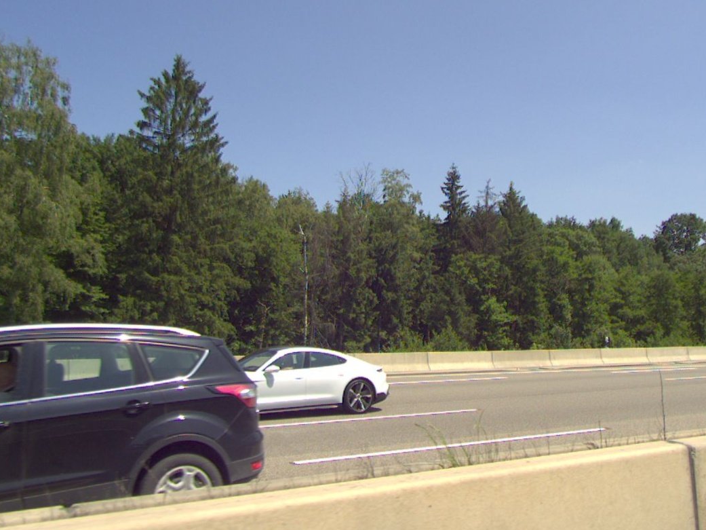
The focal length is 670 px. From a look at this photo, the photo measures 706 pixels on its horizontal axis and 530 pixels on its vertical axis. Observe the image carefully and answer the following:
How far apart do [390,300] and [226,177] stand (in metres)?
19.0

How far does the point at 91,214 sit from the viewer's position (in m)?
48.2

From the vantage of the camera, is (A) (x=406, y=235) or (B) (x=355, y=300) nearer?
(B) (x=355, y=300)

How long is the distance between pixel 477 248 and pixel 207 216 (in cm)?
2606

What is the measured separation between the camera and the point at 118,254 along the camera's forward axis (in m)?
57.4

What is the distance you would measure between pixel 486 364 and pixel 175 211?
2801 centimetres

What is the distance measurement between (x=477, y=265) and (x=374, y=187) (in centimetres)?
1255

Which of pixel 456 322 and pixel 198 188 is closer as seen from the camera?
pixel 198 188

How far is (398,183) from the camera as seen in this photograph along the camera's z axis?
216 ft

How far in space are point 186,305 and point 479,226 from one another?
38112mm

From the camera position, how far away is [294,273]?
64252 mm

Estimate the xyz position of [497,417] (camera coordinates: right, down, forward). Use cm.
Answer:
(261, 264, 1189)

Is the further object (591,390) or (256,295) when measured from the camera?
(256,295)

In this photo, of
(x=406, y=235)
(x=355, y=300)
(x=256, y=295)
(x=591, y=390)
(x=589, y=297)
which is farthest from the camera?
(x=406, y=235)

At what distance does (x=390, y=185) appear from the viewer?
221ft

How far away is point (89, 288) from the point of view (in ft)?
150

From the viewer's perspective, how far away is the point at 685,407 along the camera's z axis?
13128 mm

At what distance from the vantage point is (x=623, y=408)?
1298 centimetres

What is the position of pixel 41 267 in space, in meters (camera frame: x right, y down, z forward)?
(-18.24, 0.15, 39.26)

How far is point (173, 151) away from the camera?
52676 millimetres

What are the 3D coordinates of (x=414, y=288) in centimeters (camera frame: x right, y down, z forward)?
(680, 251, 7404)

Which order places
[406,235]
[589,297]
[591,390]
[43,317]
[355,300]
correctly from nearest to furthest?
[591,390], [43,317], [355,300], [589,297], [406,235]

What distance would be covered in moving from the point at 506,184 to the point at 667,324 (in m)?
24.1
